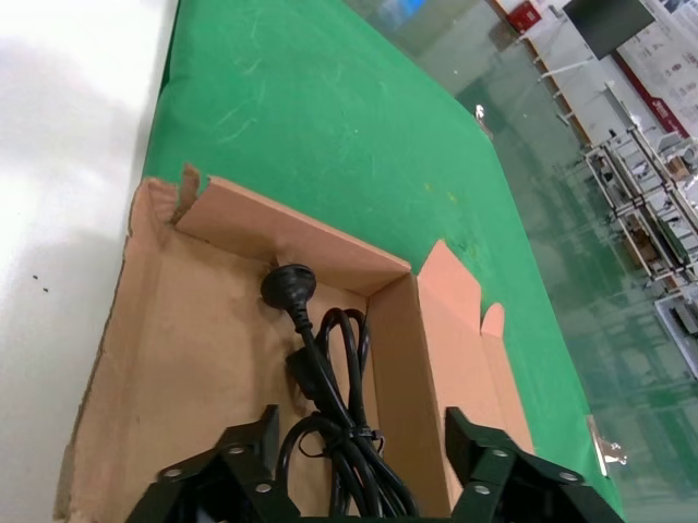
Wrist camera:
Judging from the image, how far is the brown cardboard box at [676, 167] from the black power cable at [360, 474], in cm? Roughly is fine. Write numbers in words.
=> five hundred seventy-eight centimetres
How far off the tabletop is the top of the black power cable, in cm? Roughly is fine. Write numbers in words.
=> eight centimetres
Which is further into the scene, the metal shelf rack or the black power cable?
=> the metal shelf rack
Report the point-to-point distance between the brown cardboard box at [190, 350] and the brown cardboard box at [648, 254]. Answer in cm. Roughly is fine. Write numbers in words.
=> five hundred twenty-nine centimetres
